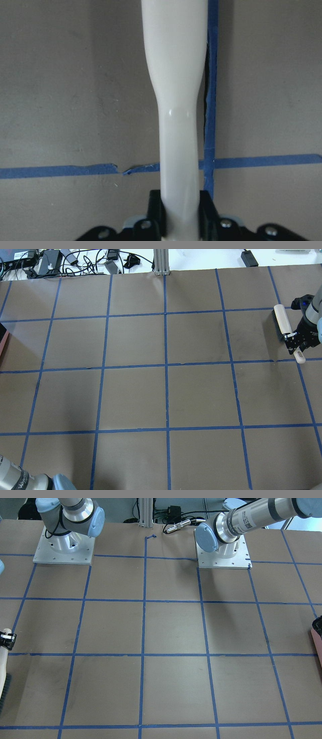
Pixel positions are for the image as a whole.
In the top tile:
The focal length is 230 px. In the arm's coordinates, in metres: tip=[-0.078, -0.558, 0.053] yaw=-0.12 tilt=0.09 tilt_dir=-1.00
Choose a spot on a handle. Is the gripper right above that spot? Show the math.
Handle: at (178, 100)
Going straight down, the gripper lands at: (179, 206)
Gap right in the picture ≈ -0.002 m
Gap up in the picture ≈ 0.074 m
Picture right, in the arm's axes = (cos(yaw), sin(yaw)) = (cos(-0.12), sin(-0.12)) = (0.993, -0.120)
Picture up, in the arm's axes = (-sin(yaw), cos(yaw)) = (0.120, 0.993)
Move = gap right × picture right + gap up × picture up = -0.002 × (0.993, -0.120) + 0.074 × (0.120, 0.993) = (0.007, 0.074) m
Goal = tip + move = (-0.078, -0.558) + (0.007, 0.074) = (-0.071, -0.484) m
Length of the move = √(0.007² + 0.074²) = 0.074 m
Lined up (within 0.02 m)? 0.074 ≥ 0.02, so no
